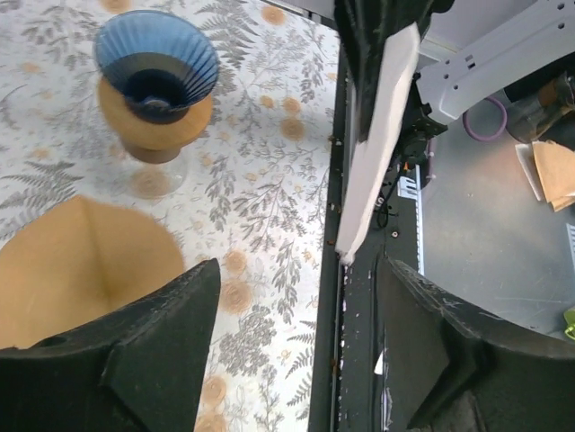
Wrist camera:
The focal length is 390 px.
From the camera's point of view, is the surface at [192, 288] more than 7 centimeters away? Yes
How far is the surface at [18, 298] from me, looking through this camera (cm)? Approximately 23.0 centimeters.
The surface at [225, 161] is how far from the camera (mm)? Roughly 528 millimeters.
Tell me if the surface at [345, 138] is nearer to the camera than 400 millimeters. No
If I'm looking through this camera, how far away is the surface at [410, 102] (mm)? Close to 473 millimeters.
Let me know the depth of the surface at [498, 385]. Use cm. Around 5.7 centimeters.
